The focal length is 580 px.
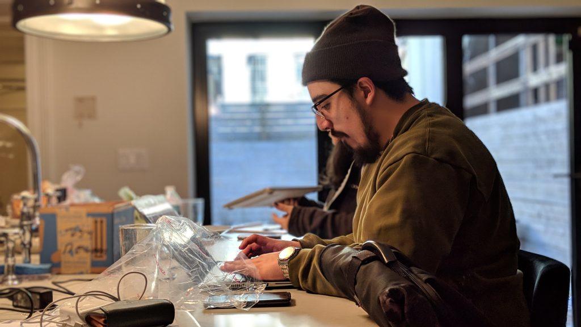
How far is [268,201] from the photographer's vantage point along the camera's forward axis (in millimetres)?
2373

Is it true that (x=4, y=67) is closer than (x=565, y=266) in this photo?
No

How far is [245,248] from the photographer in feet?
4.42

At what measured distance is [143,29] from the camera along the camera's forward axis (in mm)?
1989

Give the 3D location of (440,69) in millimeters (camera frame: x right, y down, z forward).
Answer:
(936, -586, 3602)

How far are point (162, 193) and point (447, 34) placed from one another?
6.39 feet

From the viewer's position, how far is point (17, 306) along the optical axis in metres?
1.16

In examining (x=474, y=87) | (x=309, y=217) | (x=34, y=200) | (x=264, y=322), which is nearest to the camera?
(x=264, y=322)

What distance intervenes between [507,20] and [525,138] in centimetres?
145

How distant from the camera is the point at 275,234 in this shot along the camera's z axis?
204 centimetres

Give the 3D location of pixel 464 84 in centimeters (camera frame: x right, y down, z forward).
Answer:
(109, -49, 359)

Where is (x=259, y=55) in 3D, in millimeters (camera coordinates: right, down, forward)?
(-194, -679, 3625)

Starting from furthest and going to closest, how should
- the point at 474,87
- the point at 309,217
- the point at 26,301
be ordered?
1. the point at 474,87
2. the point at 309,217
3. the point at 26,301

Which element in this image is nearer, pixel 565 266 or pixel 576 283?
pixel 565 266

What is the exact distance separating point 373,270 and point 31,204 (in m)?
1.26

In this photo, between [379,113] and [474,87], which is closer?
[379,113]

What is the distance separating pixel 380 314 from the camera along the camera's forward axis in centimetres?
77

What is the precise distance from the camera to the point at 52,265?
152 centimetres

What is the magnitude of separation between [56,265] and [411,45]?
2.86 m

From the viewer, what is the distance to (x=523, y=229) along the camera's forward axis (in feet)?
15.5

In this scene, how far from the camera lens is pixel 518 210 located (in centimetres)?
482

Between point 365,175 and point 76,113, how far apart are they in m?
2.35

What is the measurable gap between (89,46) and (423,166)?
2720 mm
